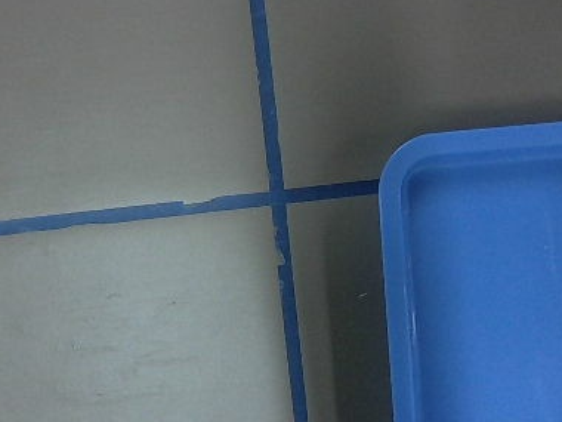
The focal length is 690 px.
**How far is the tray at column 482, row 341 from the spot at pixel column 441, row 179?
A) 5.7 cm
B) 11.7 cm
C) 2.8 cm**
B

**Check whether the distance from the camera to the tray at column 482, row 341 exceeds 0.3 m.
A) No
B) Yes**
B

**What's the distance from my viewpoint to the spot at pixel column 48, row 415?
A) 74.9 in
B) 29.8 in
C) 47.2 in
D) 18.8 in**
D

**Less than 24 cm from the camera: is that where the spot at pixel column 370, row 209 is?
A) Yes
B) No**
B

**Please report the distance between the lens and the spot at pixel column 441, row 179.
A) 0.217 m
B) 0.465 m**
B

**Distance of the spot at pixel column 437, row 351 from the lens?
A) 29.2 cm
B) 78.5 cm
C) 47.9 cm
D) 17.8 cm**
C

